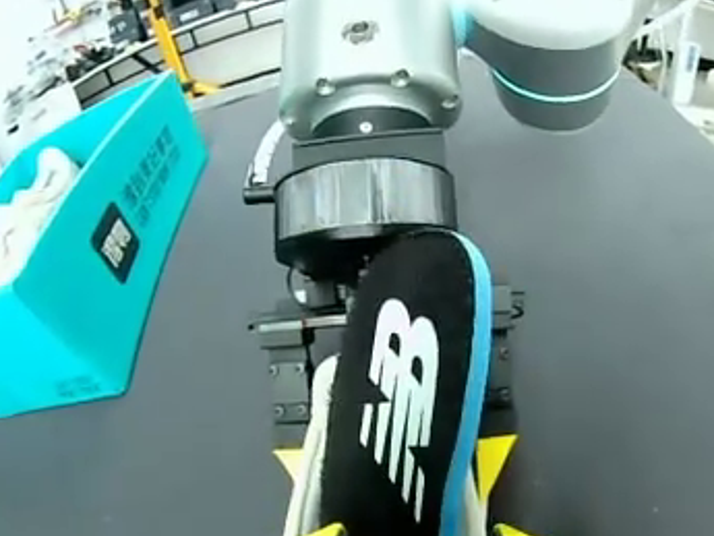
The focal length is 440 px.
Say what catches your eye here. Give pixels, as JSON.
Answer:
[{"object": "insole", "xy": [406, 456]}]

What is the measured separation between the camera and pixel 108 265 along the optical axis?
32.8 cm

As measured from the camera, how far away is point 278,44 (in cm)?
268.5

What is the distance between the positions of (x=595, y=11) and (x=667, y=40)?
9.928ft

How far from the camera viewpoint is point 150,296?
1.253ft

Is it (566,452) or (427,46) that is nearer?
(427,46)

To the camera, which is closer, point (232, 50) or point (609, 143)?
point (609, 143)

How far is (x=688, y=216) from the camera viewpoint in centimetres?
33.2

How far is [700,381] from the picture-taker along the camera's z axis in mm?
221

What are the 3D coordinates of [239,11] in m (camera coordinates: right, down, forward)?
(-0.675, -1.423, 2.036)

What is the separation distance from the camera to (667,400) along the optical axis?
21.9 centimetres

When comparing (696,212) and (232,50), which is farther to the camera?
(232,50)

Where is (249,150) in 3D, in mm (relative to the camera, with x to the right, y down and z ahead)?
(-142, -157, 549)

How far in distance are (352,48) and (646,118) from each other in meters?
0.480

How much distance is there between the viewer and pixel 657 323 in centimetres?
26.0

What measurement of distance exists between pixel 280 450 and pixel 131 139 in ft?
1.128

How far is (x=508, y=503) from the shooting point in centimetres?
20.2

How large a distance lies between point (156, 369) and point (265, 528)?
0.168 m
